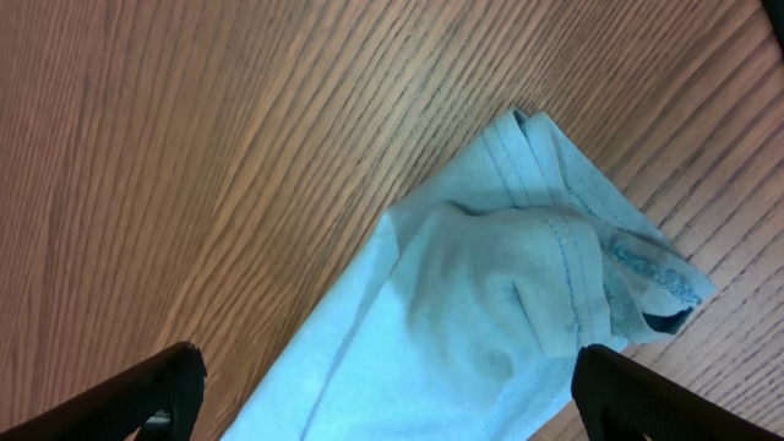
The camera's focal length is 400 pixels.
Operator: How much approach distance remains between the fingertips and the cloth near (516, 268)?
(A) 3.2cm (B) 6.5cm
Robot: B
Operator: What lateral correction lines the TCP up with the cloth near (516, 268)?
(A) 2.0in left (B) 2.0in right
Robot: B
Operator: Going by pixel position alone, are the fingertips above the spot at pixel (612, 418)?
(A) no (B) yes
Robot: B
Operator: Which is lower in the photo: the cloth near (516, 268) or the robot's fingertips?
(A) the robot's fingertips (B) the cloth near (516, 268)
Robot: A
